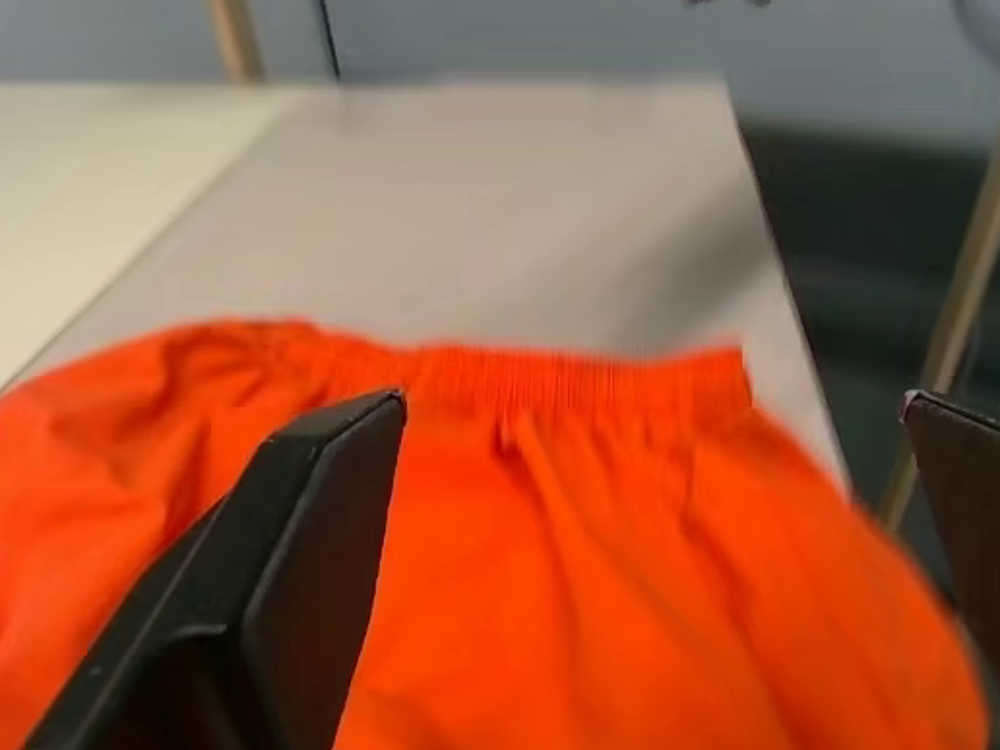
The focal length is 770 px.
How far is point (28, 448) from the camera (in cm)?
26.3
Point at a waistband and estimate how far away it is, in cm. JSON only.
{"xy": [702, 384], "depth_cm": 30.9}
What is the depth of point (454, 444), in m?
0.30
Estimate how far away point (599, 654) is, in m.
0.21
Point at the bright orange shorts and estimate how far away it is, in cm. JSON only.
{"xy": [636, 607], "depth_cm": 21.3}
